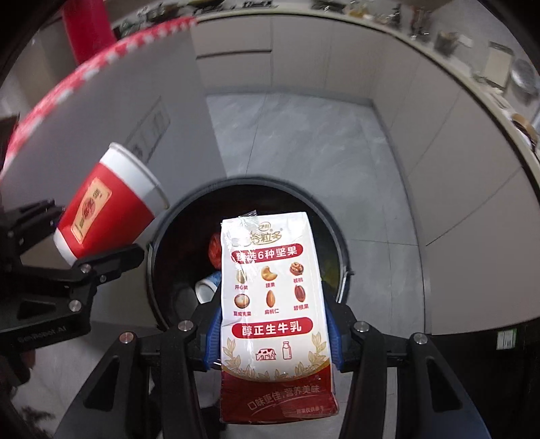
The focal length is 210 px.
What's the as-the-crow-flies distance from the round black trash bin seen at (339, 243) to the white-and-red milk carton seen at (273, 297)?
The distance is about 16.5 centimetres.
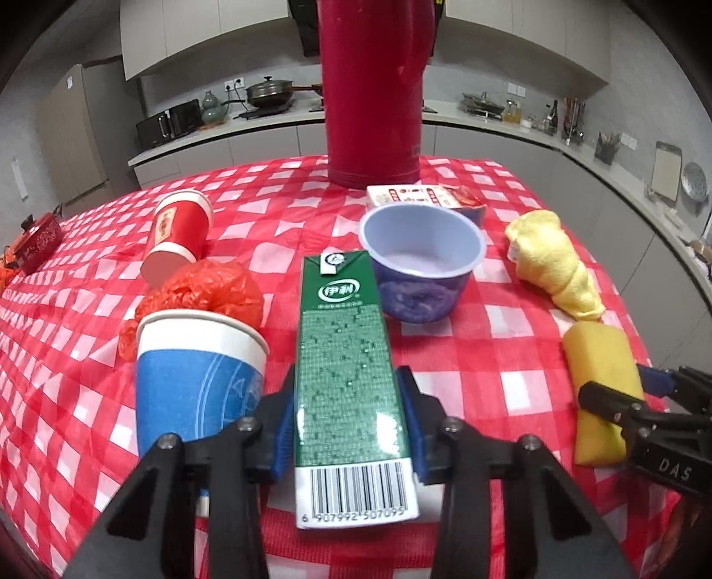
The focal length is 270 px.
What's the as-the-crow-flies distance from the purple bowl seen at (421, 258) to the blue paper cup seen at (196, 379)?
The distance is about 17.6 centimetres.
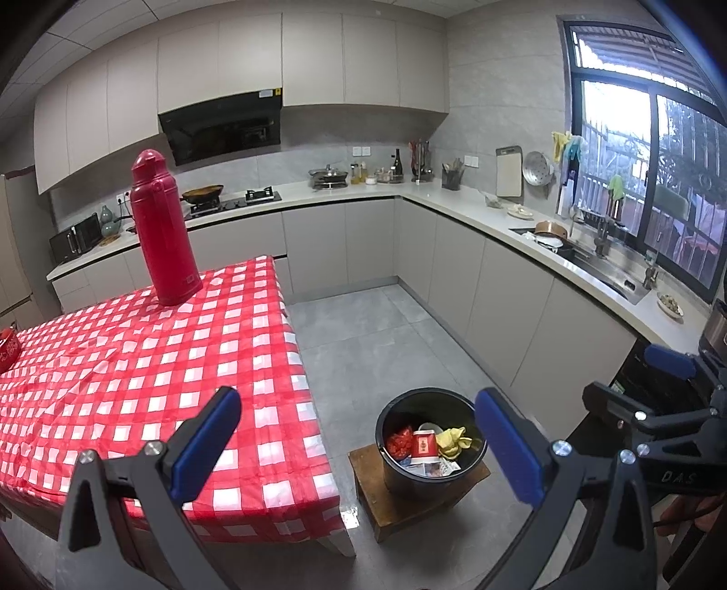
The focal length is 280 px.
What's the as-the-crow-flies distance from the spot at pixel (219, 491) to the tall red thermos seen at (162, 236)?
The distance is about 52.9 centimetres.
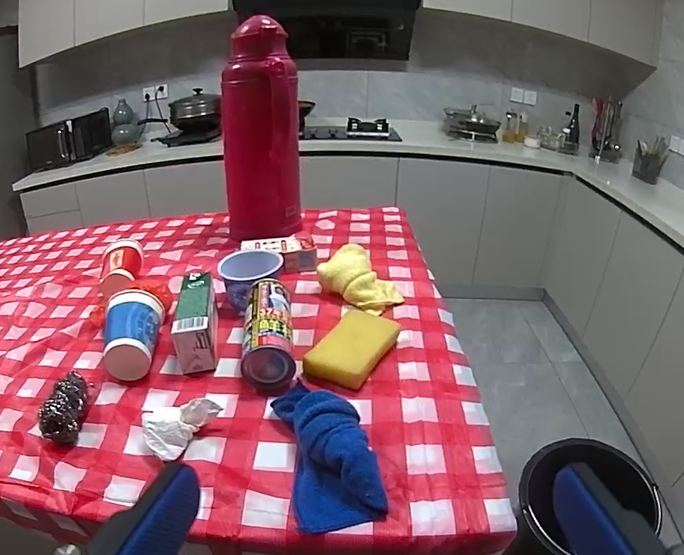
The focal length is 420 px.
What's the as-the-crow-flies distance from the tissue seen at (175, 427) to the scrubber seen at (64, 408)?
The distance is about 12.1 centimetres.
